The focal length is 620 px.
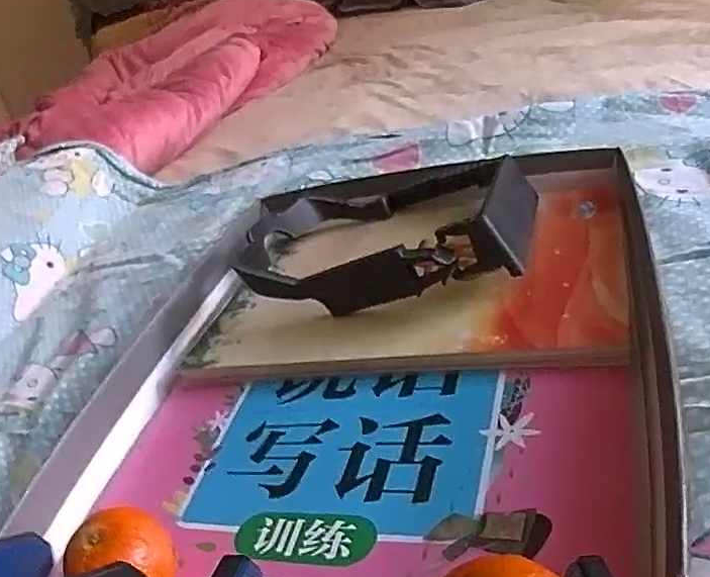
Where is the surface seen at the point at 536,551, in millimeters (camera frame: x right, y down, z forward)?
(52, 74, 161)

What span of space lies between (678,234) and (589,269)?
7.0 centimetres

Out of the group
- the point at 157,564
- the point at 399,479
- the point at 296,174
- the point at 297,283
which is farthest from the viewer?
the point at 296,174

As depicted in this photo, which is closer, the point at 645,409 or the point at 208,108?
the point at 645,409

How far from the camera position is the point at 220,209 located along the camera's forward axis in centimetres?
50.3

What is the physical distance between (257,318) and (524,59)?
53.8cm

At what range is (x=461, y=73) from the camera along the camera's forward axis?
70.0cm

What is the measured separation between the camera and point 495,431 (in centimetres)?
20.7

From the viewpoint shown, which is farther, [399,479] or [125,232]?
[125,232]

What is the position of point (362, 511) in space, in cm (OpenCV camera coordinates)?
(0.2, 7.2, 19.4)

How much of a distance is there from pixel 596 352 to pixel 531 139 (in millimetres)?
249

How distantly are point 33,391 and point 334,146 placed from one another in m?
0.32

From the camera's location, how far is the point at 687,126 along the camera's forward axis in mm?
394

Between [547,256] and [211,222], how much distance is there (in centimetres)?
29.3

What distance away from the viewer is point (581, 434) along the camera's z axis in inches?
7.63

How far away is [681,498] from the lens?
4.95 inches

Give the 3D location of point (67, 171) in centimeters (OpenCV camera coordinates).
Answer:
(-29.7, -13.1, 59.4)

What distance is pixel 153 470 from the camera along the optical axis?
0.25 m

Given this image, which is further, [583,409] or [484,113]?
[484,113]

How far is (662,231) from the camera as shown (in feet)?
0.96

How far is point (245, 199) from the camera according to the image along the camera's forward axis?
504 mm

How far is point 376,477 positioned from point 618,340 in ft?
0.34

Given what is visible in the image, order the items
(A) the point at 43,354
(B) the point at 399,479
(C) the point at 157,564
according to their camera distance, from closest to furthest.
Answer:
1. (C) the point at 157,564
2. (B) the point at 399,479
3. (A) the point at 43,354
